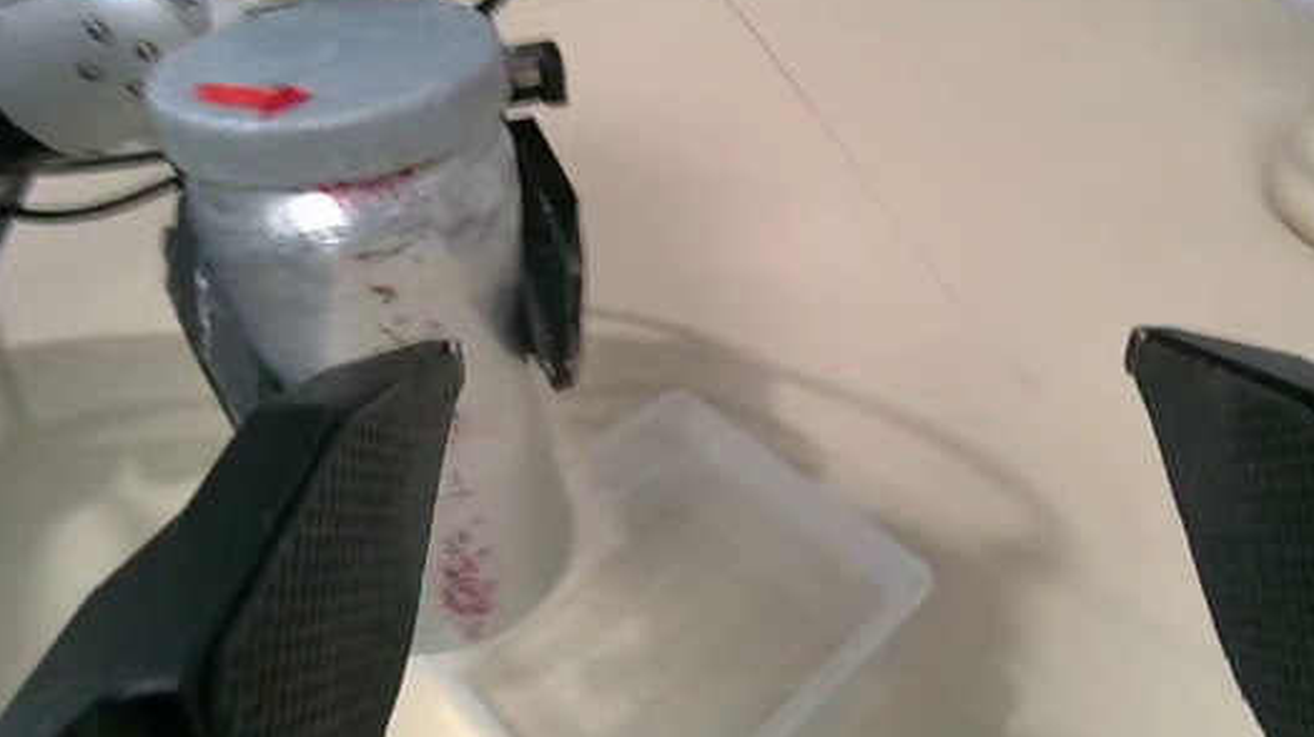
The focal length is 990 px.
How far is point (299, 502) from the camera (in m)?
0.07
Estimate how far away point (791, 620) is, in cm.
30.1
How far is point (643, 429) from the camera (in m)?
0.36
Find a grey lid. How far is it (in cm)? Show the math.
Position in the image: (392, 83)
Edge pixels: (152, 115), (503, 67)
Size in the image = √((503 − 152)² + (115 − 67)²) = 354 px
True size ≈ 4.8 cm
Depth = focal length × true size ÷ size in the image = 990 × 4.8 ÷ 354 = 13.4 cm
